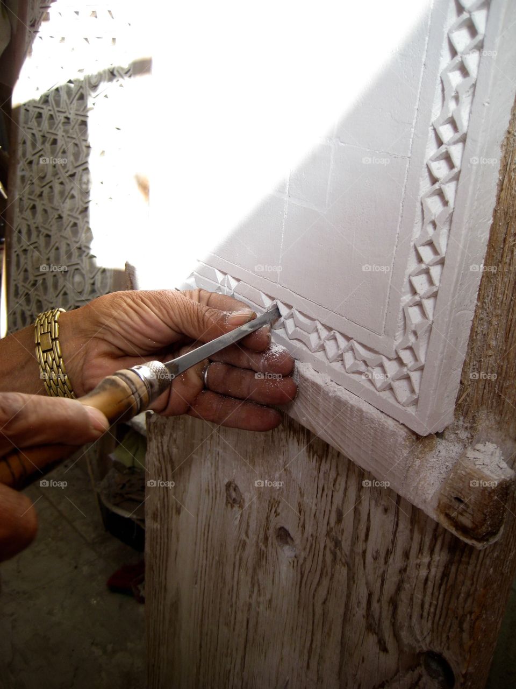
Question: Compute the depth difference, the gold bracelet at x=51, y=354 minus pixel x=438, y=303.
Answer: 7 in

Question: Estimate how far from the lens the carving chisel is.
Answer: 20 in

Question: Quick one: depth of the chisel metal blade?
Answer: 22 in

Question: the depth at pixel x=258, y=46?
Answer: 22 in

Question: Tell me how far into the scene pixel x=497, y=440 sits, measured from the camera.
Answer: 19 in

Question: Straight-line distance, the gold bracelet at x=51, y=354 to the chisel metal blade at x=219, y=343?
Answer: 6 in

Question: How far into the scene is pixel x=373, y=284, counting from the camera?
Answer: 20 in

